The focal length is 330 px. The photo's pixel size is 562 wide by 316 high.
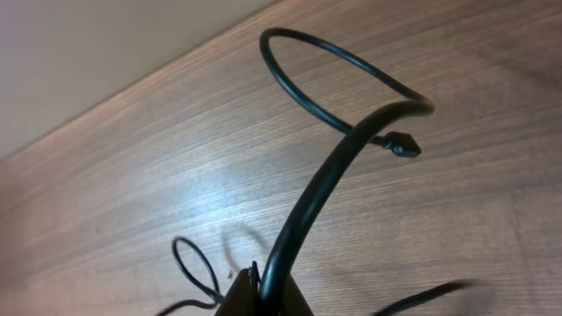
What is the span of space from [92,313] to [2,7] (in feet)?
1.50

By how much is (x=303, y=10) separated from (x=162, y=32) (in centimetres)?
18.2

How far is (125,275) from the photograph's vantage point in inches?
19.23

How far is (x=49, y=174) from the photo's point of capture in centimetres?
59.8

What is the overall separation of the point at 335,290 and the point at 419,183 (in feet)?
0.47

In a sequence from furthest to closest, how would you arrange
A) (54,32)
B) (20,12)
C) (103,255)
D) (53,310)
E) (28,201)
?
(28,201)
(53,310)
(103,255)
(54,32)
(20,12)

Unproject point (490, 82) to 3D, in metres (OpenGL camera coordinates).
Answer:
(0.191, 0.068, -0.305)

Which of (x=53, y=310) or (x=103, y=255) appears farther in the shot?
(x=53, y=310)

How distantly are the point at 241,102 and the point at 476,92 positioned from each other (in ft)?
0.84

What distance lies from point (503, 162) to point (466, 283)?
0.375ft

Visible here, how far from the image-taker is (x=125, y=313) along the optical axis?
0.48m

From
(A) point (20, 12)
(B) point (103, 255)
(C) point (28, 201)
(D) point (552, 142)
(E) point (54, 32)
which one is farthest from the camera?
(C) point (28, 201)

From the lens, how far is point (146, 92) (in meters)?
0.50

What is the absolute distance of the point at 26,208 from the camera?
0.63m

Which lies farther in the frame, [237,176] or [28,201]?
[28,201]

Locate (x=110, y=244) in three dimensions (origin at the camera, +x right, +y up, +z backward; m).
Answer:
(-0.277, -0.140, -0.509)

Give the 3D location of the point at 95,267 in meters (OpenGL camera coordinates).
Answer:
(-0.309, -0.182, -0.520)

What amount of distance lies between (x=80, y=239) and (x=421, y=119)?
0.56 m

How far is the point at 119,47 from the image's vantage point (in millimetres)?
424

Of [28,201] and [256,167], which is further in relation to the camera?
[28,201]

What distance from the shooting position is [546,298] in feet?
0.90

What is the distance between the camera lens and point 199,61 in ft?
1.50

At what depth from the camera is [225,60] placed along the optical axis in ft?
1.43
